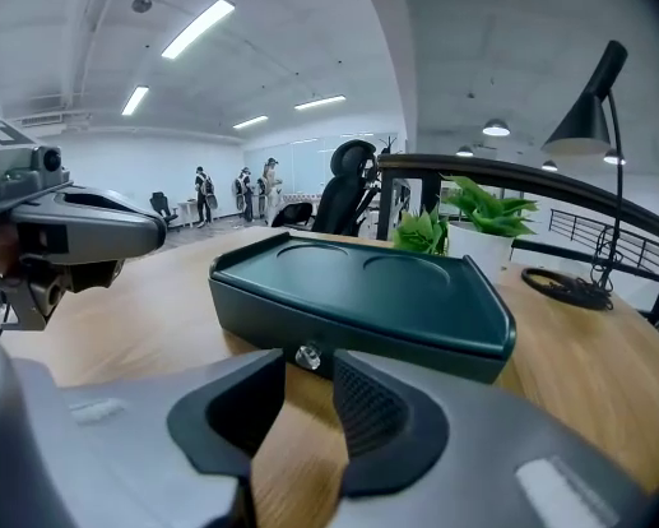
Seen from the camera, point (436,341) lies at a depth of 10.3 centimeters.
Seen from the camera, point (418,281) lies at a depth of 17.0 centimeters.
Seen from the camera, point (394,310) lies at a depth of 13.1 centimeters.
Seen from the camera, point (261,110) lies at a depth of 420.9 centimeters.
